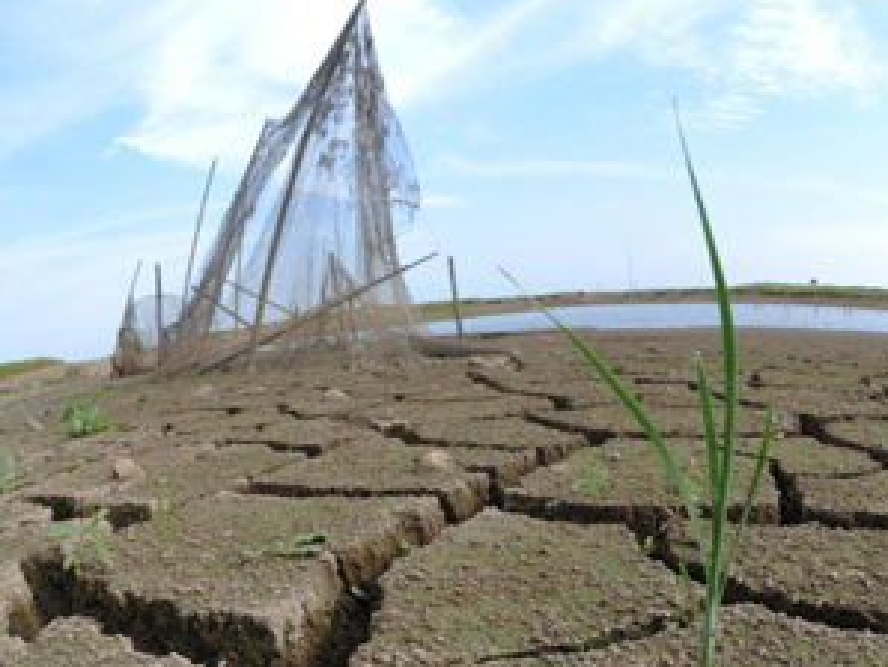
- Depth reading at the small plant sprout at (716, 451)?
- I'd estimate 421 millimetres.
